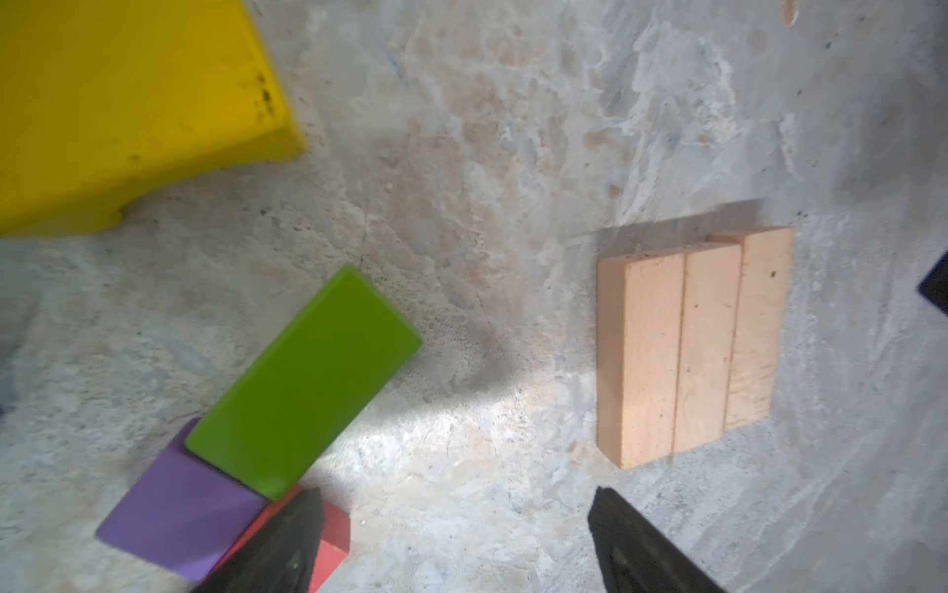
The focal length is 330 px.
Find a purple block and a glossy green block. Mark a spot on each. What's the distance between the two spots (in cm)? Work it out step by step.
Purple block: pixel (185, 511), depth ≈ 8.8 cm
Glossy green block: pixel (350, 340), depth ≈ 8.9 cm
Gap in the image plane ≈ 6.1 cm
Depth gap = 8.9 - 8.8 = 0.1 cm
Straight-line distance = sqrt(gap in the image plane^2 + depth gap^2) = sqrt(6.1^2 + 0.1^2) = 6.1 cm
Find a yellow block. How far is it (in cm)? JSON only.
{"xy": [143, 95], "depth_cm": 5.7}
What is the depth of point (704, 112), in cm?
11.8
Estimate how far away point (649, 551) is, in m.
0.068
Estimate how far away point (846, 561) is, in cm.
21.9
